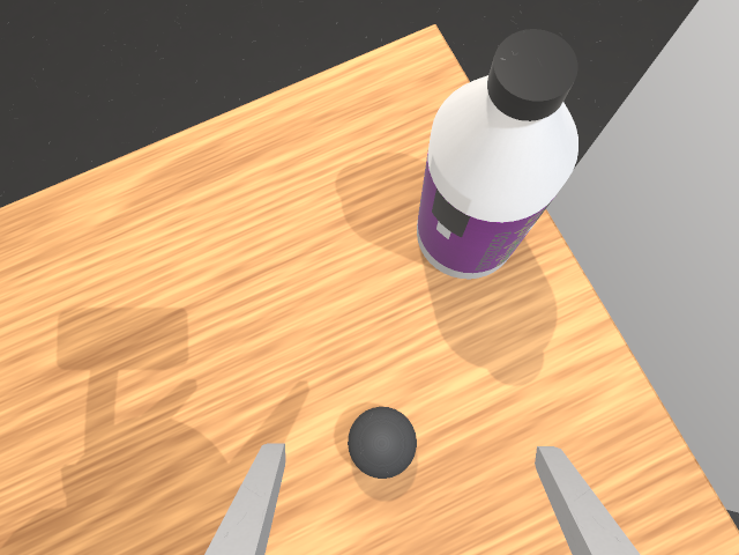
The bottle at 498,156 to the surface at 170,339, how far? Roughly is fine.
242 millimeters

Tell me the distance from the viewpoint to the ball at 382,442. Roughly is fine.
291 millimeters

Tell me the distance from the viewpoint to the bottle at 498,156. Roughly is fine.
220 millimeters

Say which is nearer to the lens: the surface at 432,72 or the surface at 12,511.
The surface at 12,511

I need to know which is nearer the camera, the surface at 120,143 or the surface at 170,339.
The surface at 170,339

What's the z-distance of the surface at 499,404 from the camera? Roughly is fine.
333 millimeters

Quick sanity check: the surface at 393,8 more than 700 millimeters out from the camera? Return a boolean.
True

